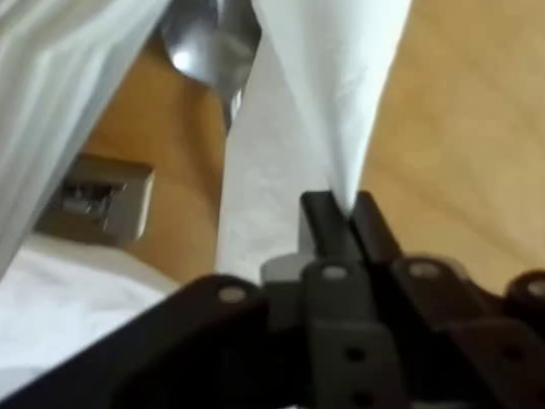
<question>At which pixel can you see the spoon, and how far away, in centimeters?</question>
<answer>(208, 29), 24.8 cm</answer>
